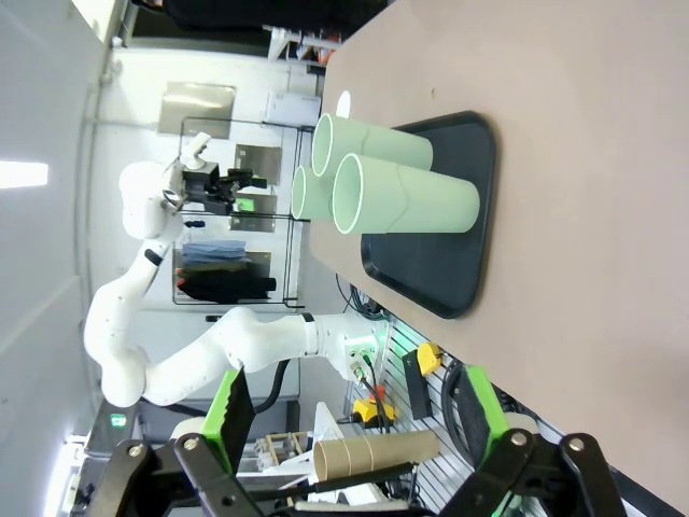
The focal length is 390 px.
further back: the surface at (632,63) or the surface at (406,489): The surface at (406,489)
which farther the surface at (399,296) vs the surface at (548,196): The surface at (399,296)
line length the surface at (103,430) to the surface at (632,63): 5013mm
